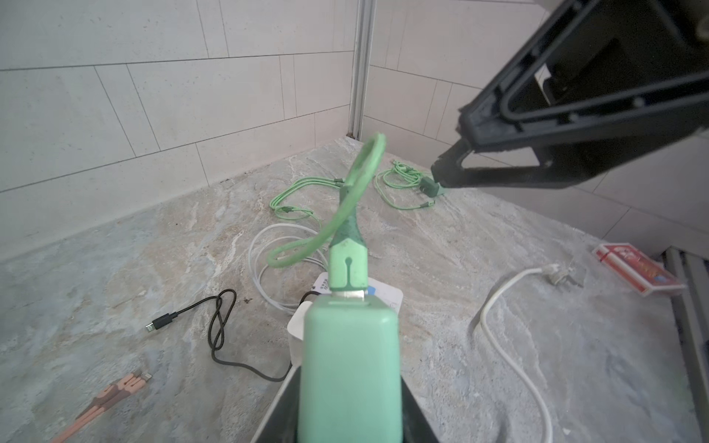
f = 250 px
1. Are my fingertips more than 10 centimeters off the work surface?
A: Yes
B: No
A
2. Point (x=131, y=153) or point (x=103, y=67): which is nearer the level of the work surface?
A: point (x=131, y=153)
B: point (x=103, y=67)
A
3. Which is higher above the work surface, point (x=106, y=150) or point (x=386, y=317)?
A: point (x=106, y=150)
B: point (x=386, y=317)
B
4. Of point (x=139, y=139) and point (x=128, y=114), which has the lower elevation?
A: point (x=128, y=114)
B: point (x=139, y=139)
B
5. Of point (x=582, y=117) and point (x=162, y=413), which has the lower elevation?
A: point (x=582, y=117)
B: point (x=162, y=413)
B
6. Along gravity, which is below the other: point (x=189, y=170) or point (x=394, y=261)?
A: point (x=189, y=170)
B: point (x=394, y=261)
B
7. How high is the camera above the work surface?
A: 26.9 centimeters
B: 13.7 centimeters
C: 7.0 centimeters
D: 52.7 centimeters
A
